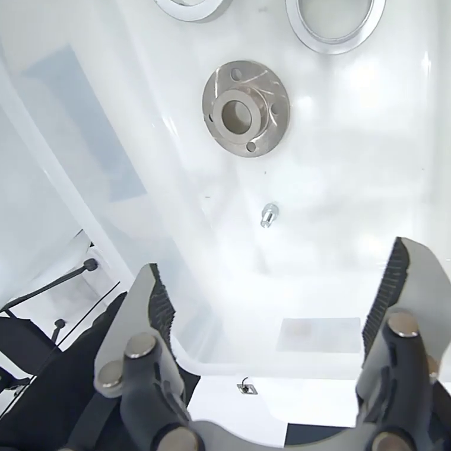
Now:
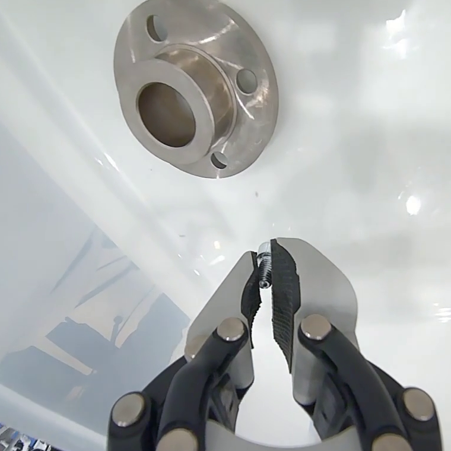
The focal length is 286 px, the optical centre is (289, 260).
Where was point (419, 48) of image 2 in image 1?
[358, 104]
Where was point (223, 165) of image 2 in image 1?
[251, 149]
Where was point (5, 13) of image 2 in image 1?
[135, 39]
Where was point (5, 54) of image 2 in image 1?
[124, 61]
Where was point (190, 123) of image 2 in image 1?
[248, 122]
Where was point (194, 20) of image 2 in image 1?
[256, 73]
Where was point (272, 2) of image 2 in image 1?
[293, 72]
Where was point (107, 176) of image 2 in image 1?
[167, 148]
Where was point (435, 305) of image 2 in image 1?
[367, 257]
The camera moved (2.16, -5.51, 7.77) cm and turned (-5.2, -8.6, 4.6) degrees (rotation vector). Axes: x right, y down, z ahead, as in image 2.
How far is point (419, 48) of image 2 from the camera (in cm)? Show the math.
Same point in image 1: (358, 104)
Lens distortion: too large to triangulate
Depth: about 7.6 cm
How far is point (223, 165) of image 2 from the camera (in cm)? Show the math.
Same point in image 1: (251, 149)
Lens distortion: small
With the camera's turn undone = (251, 149) rotated by (5.2, 8.6, -4.6) degrees = (283, 121)
Shift in x = 283 - 223 = 60 px
Pixels from centre = 283 - 289 = -6 px
Depth = (focal length * move right - pixels from centre * move ahead) / shift = (286 * 2.16 - (-6) * 7.77) / 60 = (617.76 - (-46.62)) / 60 = 664.38 / 60 = 11.1 cm
